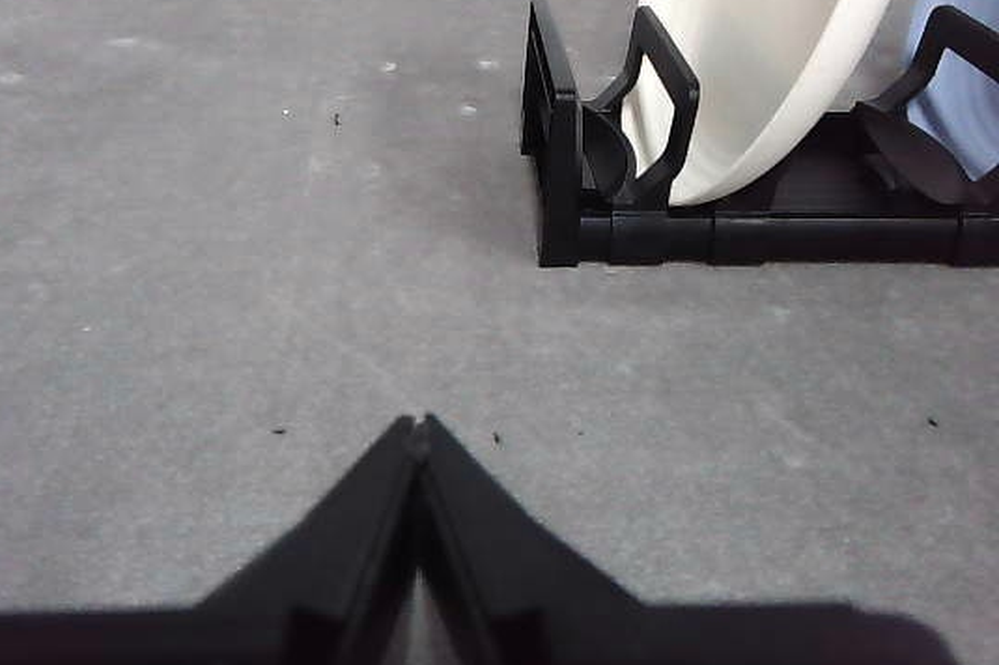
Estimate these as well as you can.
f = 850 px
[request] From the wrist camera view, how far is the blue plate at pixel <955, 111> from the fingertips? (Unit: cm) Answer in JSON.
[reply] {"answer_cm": 39.8}
